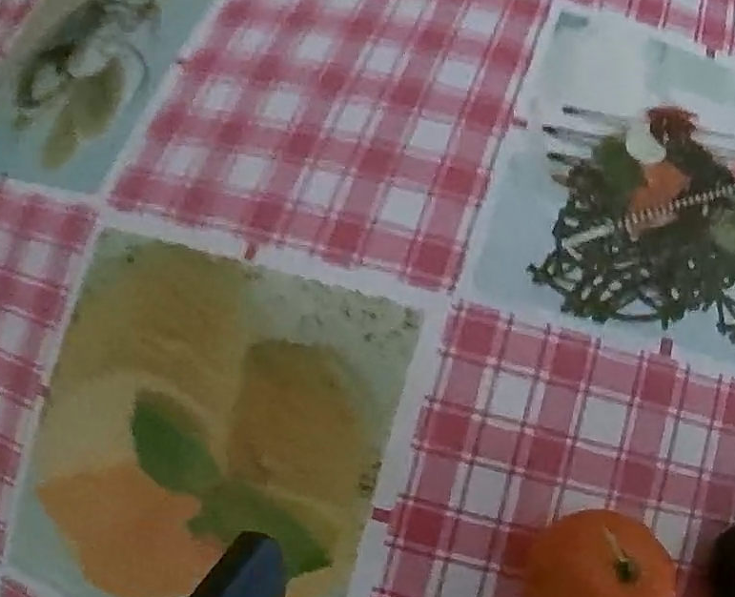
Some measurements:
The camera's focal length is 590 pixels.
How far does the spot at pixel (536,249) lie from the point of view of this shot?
Approximately 16.1 centimeters.
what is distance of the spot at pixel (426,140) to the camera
Roughly 17.7 centimeters from the viewpoint.
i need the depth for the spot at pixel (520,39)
The camera is 18.5 centimeters from the spot at pixel (520,39).
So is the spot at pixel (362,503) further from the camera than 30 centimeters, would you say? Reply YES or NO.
NO
